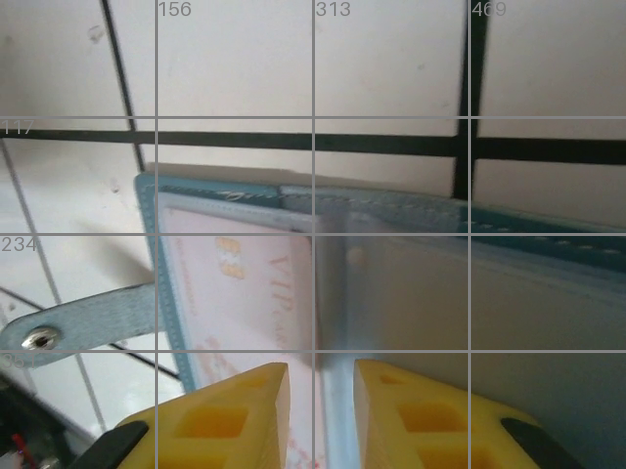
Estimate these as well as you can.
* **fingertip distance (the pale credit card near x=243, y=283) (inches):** 1.3
